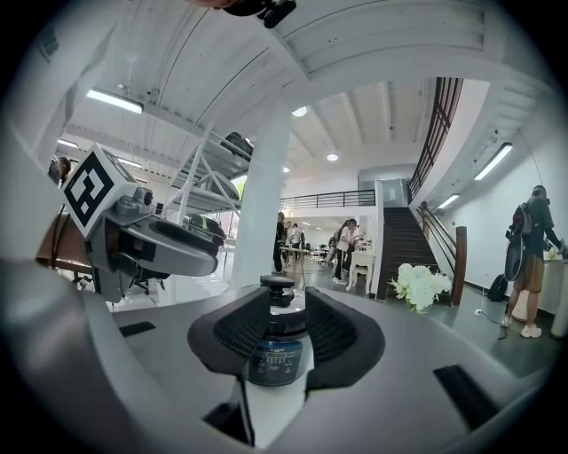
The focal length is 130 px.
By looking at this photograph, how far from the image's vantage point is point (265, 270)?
42.34 inches

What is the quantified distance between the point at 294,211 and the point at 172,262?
25.383 ft

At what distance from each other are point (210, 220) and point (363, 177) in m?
7.568

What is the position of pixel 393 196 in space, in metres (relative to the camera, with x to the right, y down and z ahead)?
(5.419, -1.247, 5.611)

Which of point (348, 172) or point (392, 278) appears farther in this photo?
point (348, 172)

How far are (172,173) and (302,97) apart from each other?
505.8cm

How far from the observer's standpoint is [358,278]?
3.163 metres

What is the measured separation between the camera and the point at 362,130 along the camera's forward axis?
5173mm

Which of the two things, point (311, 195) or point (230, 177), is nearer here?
point (230, 177)

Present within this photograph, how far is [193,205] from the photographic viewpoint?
1509 mm

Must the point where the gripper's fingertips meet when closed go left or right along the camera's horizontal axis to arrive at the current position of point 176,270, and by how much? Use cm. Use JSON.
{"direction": "left", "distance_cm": 9.6}

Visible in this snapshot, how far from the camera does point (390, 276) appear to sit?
213.0 cm

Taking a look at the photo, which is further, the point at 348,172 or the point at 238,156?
the point at 348,172

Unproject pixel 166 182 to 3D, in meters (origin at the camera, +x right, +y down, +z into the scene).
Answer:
(-4.473, -1.470, 3.966)

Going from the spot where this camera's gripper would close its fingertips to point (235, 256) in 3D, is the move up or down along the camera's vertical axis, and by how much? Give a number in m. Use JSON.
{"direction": "down", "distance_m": 0.236}

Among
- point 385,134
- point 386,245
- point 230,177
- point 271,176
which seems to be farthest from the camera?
point 385,134

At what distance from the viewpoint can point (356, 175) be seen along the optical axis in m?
6.388

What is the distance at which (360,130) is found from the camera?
5206mm

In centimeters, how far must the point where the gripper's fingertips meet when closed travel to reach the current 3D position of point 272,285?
28.2

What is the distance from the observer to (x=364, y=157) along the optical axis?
603.0 cm

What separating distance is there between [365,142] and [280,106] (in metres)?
6.920

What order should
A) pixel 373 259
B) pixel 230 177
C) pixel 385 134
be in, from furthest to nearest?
1. pixel 385 134
2. pixel 373 259
3. pixel 230 177

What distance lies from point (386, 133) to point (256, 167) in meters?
7.308

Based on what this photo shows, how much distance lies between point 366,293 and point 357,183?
18.957 feet

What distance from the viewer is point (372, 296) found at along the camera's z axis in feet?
6.354

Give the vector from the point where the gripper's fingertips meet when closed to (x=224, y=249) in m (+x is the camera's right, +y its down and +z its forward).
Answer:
(-0.515, 0.189, 0.965)

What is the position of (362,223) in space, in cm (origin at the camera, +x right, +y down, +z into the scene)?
(354.3, 8.1, 567.8)
